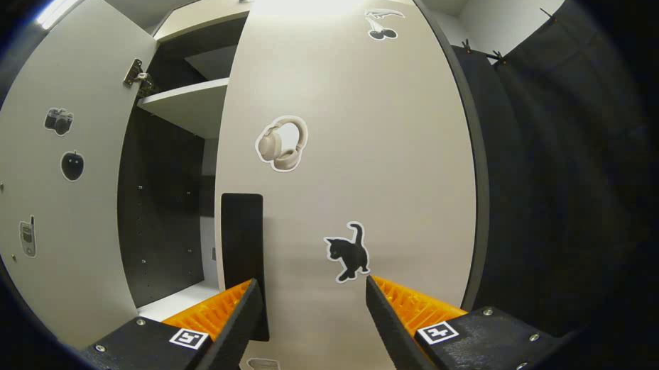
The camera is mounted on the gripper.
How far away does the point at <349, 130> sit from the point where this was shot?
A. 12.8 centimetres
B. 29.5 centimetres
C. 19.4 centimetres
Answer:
C
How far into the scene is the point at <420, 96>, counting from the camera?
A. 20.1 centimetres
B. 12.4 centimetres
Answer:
A
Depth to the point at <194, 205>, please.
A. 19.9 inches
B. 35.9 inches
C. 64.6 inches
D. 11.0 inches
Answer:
A
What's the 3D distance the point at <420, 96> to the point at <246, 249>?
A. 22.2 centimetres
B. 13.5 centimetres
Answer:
A
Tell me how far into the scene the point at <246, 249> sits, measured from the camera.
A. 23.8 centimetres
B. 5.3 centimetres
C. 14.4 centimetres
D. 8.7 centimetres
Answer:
C
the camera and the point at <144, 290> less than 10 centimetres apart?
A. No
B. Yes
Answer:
A
